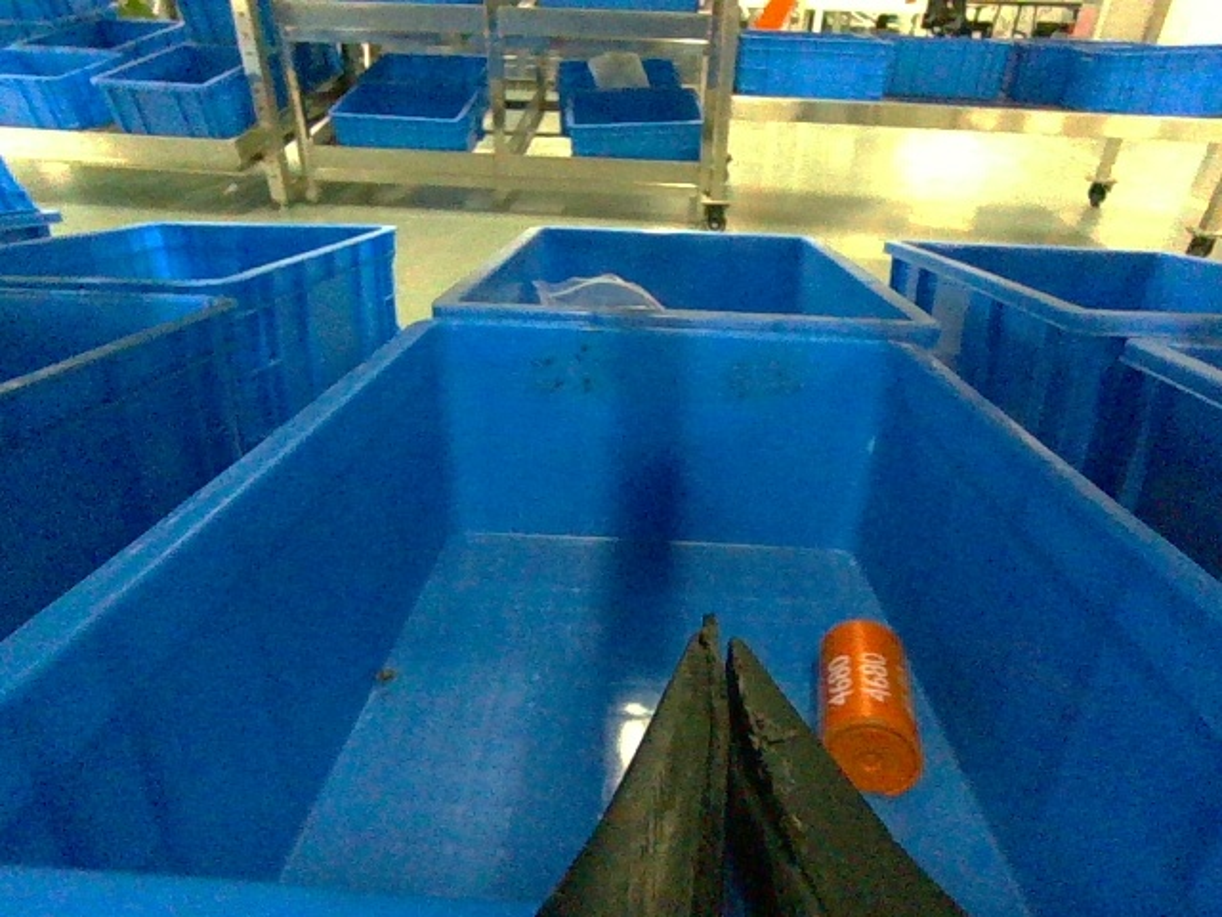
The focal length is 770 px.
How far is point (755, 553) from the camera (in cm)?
54.6
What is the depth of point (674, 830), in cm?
6.6
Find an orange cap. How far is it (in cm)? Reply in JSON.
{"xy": [871, 705], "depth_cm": 34.7}
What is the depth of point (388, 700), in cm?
39.8
